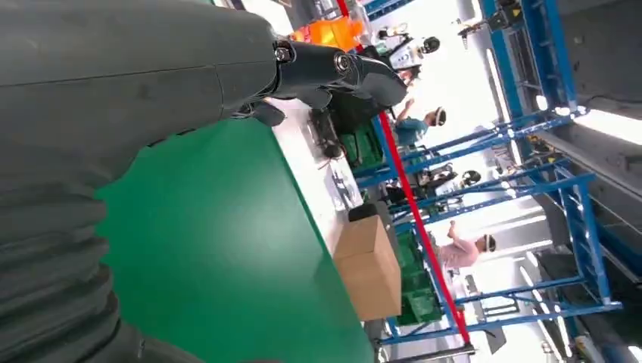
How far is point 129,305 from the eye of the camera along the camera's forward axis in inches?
11.64

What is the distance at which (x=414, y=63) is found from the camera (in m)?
3.286

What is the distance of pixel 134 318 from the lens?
0.296 metres
